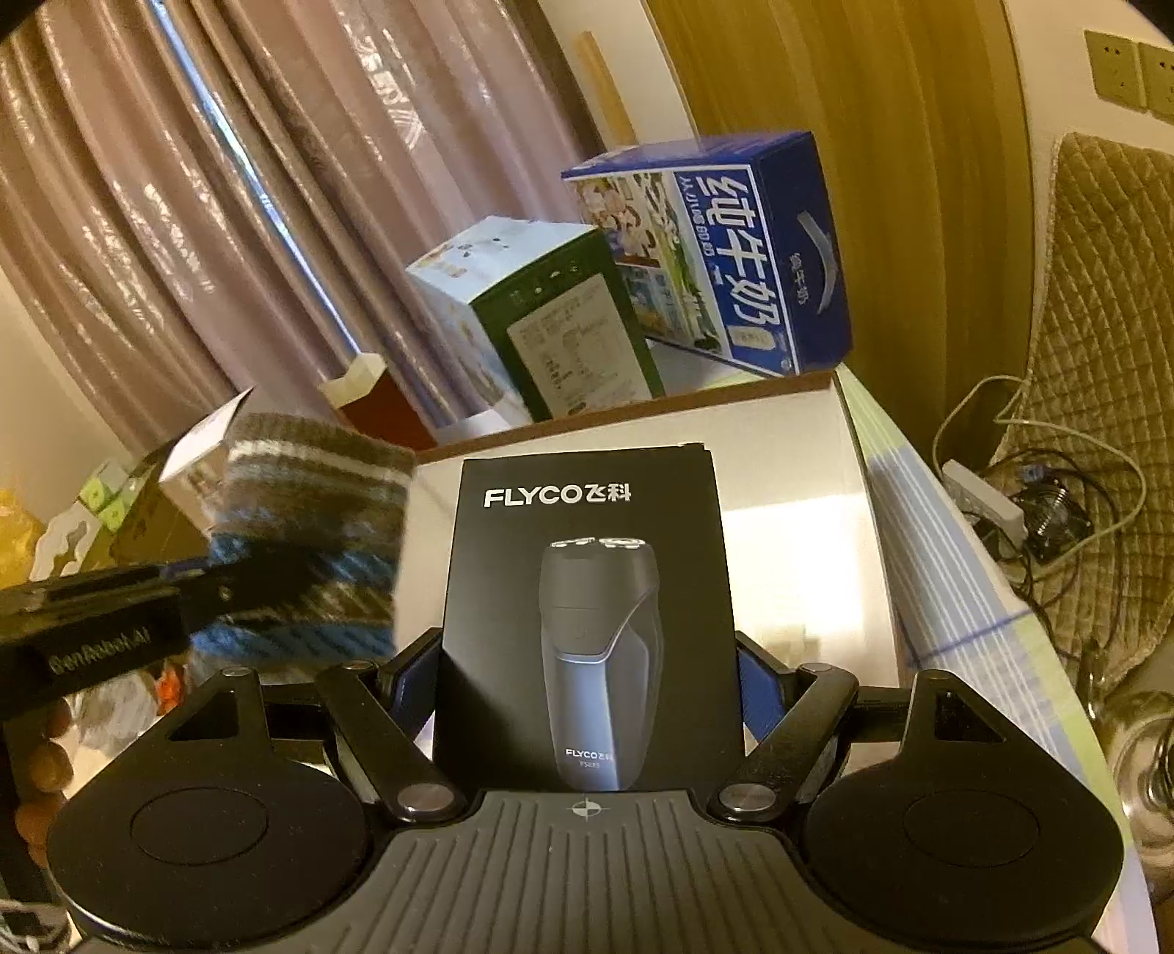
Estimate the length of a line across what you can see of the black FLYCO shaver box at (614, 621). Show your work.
Physical size ≈ 6.9 cm
Endpoints: (445, 616), (733, 625)
Size in the image = √((733 - 445)² + (625 - 616)²) = 288 px
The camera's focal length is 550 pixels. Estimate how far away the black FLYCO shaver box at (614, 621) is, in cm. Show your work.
Depth = focal length · physical size / size in the image = 550 · 6.9 / 288 = 13.2 cm
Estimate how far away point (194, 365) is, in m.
1.24
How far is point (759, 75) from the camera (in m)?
0.41
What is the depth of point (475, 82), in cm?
99.5
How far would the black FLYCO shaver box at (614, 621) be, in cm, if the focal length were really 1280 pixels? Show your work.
Depth = focal length · physical size / size in the image = 1280 · 6.9 / 288 = 30.7 cm
